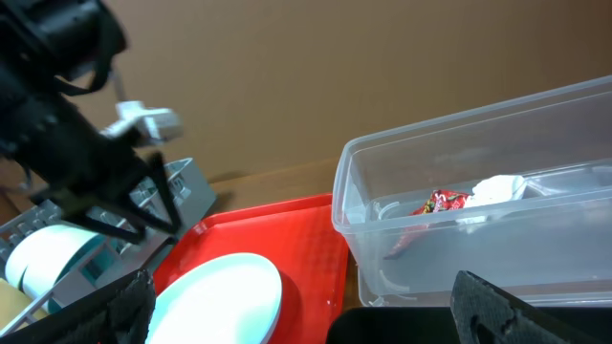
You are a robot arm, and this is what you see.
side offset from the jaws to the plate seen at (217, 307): 101mm to the left.
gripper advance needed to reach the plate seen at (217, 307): 190mm.
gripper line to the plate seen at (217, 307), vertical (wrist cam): 224mm down.
